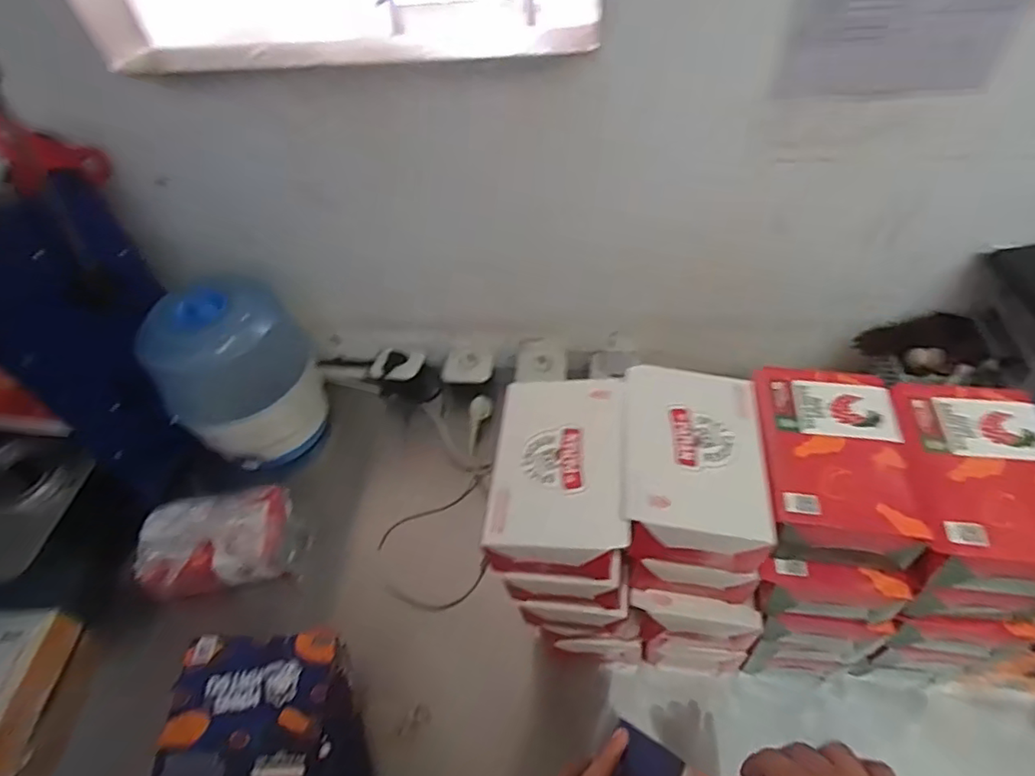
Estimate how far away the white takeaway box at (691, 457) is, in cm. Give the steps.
Endpoints: (696, 372), (697, 564)
Real span ≈ 18.0 cm
Span in the image = sqrt((697 - 696)^2 + (564 - 372)^2) = 192 px
Focal length ≈ 590 px
Distance = focal length * real span / span in the image = 590 * 18.0 / 192 = 55.3 cm
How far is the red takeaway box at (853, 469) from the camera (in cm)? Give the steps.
Endpoints: (844, 373), (846, 558)
Real span ≈ 17.3 cm
Span in the image = sqrt((846 - 844)^2 + (558 - 373)^2) = 185 px
Distance = focal length * real span / span in the image = 590 * 17.3 / 185 = 55.2 cm
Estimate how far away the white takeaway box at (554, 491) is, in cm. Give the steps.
Endpoints: (560, 380), (560, 574)
Real span ≈ 18.3 cm
Span in the image = 574 - 380 = 194 px
Distance = focal length * real span / span in the image = 590 * 18.3 / 194 = 55.7 cm
